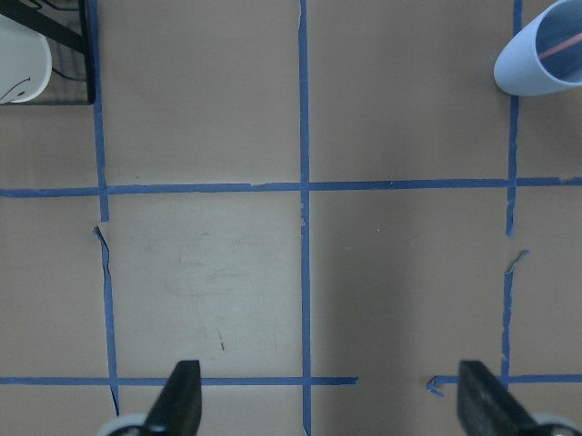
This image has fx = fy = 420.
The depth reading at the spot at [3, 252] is 51.3 cm.
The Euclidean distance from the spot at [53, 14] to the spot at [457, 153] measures 48.5 cm.
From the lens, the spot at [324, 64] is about 48.3 cm away.
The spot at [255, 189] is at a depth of 49.9 cm.
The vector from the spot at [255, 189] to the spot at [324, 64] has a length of 16.4 cm.
